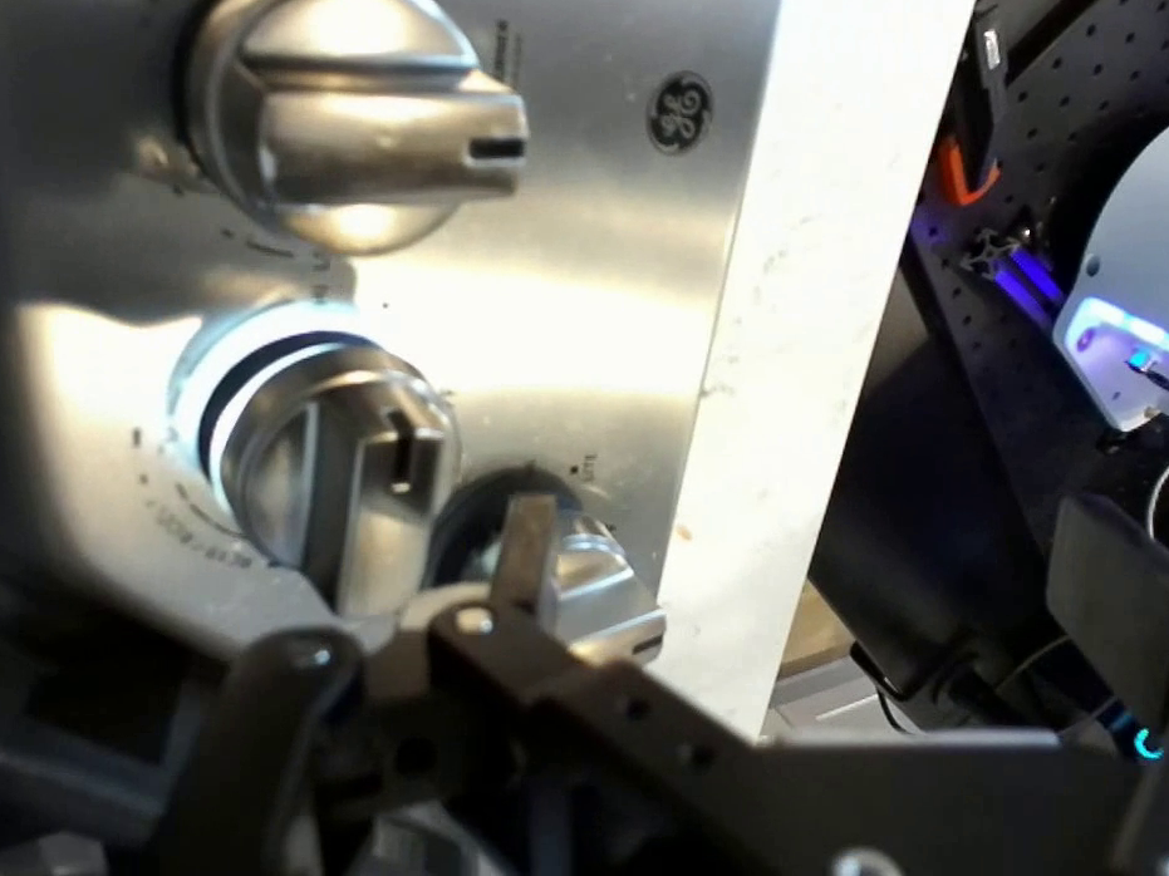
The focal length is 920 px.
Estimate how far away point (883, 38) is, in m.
0.23
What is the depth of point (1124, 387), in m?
0.55
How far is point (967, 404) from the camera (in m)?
0.58
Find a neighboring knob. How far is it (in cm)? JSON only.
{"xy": [358, 123], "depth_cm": 12.1}
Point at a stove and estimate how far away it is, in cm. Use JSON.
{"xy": [571, 236], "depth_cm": 19.3}
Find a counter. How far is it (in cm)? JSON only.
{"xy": [785, 348], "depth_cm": 26.1}
